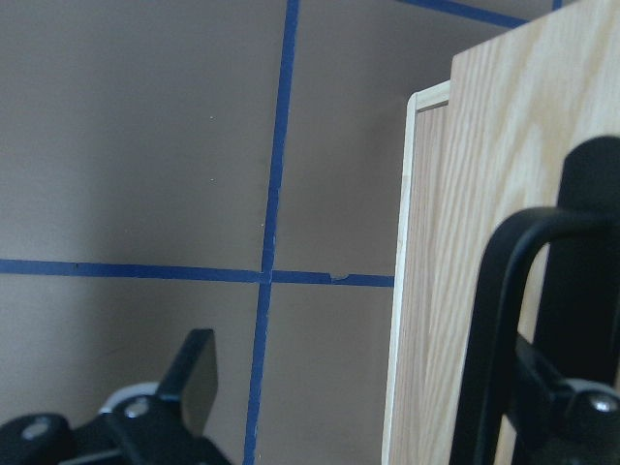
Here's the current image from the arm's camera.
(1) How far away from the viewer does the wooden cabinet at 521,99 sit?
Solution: That's 20.3 cm.
